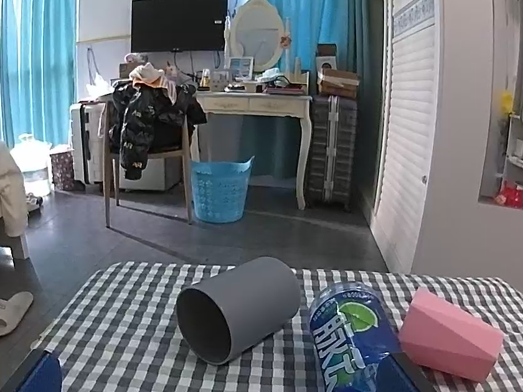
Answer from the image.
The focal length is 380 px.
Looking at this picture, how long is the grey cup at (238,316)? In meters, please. 0.118 meters.
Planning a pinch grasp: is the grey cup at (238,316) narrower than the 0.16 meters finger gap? Yes.
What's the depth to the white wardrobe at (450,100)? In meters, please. 0.983 meters.
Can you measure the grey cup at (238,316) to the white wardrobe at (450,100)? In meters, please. 1.114 meters.
